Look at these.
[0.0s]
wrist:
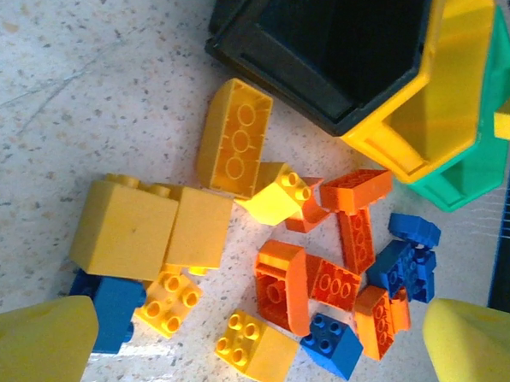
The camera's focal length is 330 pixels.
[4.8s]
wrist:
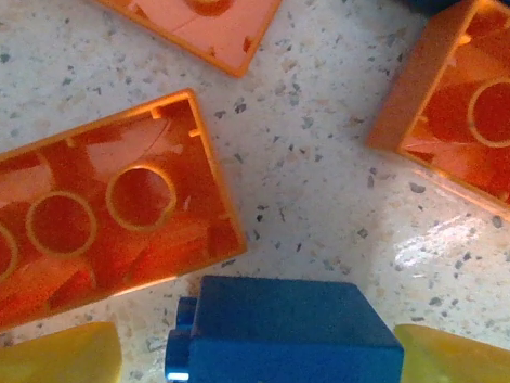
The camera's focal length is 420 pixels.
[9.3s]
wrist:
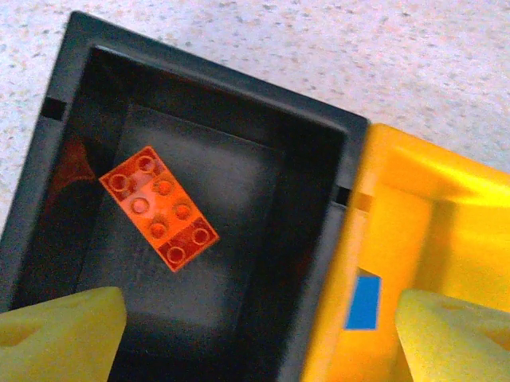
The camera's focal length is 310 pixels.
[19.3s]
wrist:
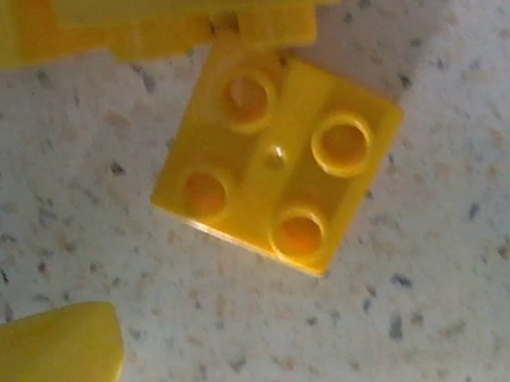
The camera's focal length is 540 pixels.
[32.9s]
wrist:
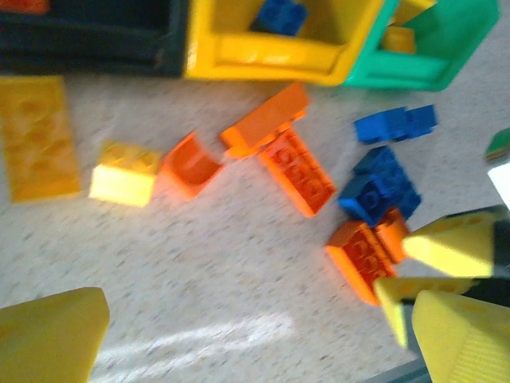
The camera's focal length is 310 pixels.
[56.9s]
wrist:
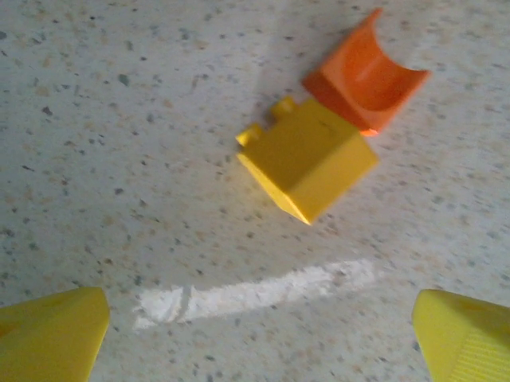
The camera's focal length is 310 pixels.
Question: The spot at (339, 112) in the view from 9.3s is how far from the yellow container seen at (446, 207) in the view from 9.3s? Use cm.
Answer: 13.9

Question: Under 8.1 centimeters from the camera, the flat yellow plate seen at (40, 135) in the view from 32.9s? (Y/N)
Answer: N

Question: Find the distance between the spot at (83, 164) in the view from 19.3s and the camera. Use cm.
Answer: 9.9

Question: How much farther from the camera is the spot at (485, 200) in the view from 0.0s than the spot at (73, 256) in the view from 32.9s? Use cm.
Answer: 42.2

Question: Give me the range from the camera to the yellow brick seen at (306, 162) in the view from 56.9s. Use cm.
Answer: 9.6

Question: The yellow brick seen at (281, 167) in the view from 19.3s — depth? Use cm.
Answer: 8.4

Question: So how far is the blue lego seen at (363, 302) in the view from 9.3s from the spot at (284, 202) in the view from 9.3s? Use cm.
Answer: 7.5

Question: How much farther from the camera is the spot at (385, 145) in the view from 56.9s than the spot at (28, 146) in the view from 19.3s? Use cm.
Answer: 3.5

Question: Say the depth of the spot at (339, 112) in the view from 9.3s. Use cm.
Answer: 12.7

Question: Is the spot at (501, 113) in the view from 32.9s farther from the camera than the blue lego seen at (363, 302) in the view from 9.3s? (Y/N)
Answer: Y

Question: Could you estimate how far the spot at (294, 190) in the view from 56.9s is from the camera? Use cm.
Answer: 9.4

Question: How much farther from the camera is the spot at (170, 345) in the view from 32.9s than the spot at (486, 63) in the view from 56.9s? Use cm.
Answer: 6.4

